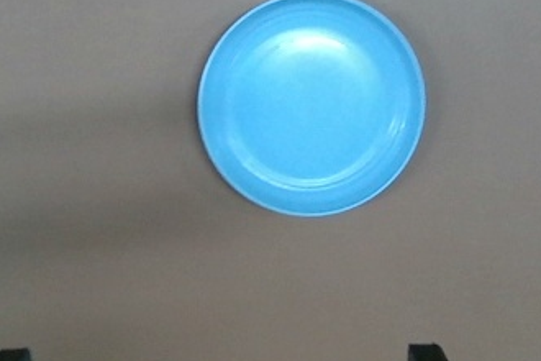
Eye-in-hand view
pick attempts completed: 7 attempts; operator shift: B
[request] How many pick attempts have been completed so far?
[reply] So far, 7 pick attempts have been completed.
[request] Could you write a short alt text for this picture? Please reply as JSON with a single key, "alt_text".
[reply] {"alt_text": "A round, glossy blue plate on a plain grey-brown surface, seen from above."}
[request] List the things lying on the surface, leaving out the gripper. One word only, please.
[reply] Plate
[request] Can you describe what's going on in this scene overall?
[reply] The view looks down on a plain grey-brown surface with a shiny blue plate near the top, its upper edge just cut off by the frame. Faint shadows stretch across the left side, and two dark tips, likely the gripper's fingers, poke in at the bottom. The rest of the surface is bare.
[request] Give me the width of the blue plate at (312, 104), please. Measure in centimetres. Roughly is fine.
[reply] About 20 centimetres.
